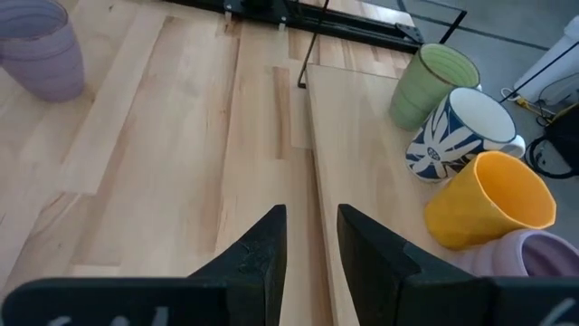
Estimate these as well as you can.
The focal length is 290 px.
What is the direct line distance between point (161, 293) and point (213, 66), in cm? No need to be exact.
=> About 50 cm.
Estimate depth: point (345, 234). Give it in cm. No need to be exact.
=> About 9 cm.
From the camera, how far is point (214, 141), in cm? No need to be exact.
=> About 41 cm.
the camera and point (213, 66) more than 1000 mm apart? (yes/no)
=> No.
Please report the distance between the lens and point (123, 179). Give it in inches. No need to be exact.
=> About 14 in.
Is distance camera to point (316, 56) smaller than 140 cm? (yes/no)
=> Yes.
